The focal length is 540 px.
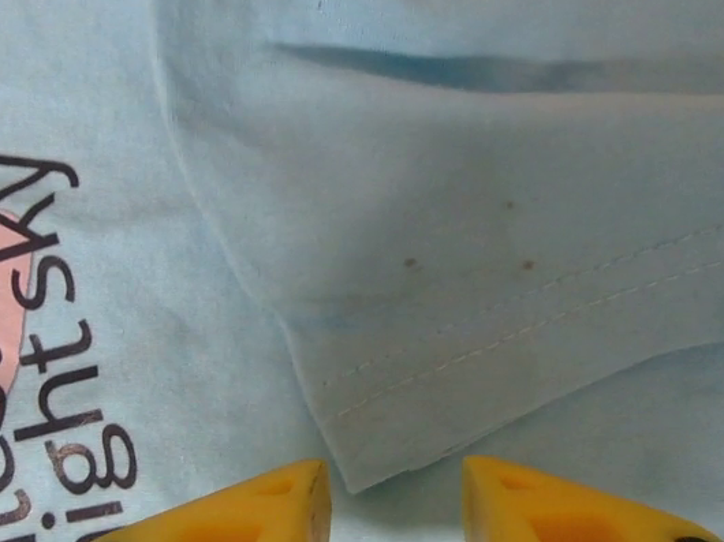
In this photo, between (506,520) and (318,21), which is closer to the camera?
(506,520)

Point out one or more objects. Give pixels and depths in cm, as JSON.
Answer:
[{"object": "folded-over sleeve hem", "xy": [399, 423], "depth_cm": 10.1}, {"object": "black lettering", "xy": [38, 357], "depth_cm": 11.3}]

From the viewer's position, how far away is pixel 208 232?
0.110m

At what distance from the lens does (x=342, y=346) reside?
0.336ft

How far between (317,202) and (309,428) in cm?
4.4

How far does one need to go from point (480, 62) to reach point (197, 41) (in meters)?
0.056

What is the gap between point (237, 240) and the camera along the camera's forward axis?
0.346 feet

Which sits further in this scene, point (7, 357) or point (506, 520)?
point (7, 357)

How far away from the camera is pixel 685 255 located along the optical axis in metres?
0.098

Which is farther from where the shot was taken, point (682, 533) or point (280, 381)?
point (280, 381)

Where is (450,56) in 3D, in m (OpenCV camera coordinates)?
(0.017, -0.042, 0.105)

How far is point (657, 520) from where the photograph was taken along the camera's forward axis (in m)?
0.064

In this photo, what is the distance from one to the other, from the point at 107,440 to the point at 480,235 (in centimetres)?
8.5

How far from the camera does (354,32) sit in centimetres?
10.5

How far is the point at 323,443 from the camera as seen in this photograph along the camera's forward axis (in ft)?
0.345

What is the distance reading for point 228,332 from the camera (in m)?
0.108

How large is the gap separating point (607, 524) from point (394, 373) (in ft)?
0.147

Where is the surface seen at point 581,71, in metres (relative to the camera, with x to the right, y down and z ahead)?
(0.044, -0.040, 0.104)
